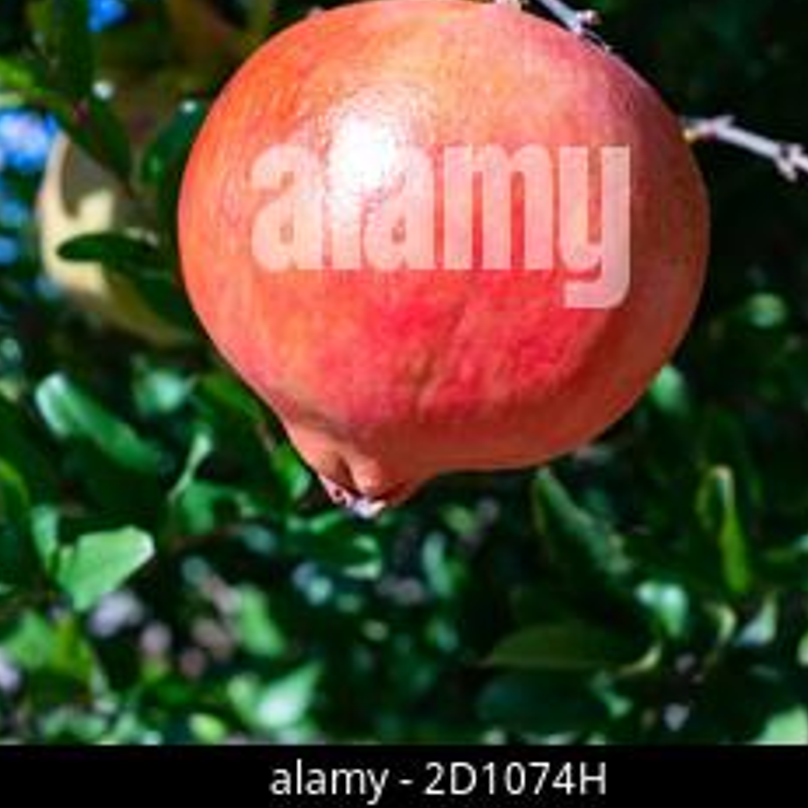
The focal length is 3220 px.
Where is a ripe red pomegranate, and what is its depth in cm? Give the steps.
Position in the image: (417, 278)
Edge pixels: (180, 222), (704, 257)
Size in the image = sqrt((704 - 180)^2 + (257 - 222)^2) = 525 px
Actual size ≈ 8.9 cm
Distance from the camera = focal length * actual size / size in the image = 3220 * 8.9 / 525 = 54.6 cm
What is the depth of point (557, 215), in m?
0.539
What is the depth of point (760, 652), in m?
0.808
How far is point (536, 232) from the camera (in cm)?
54.3
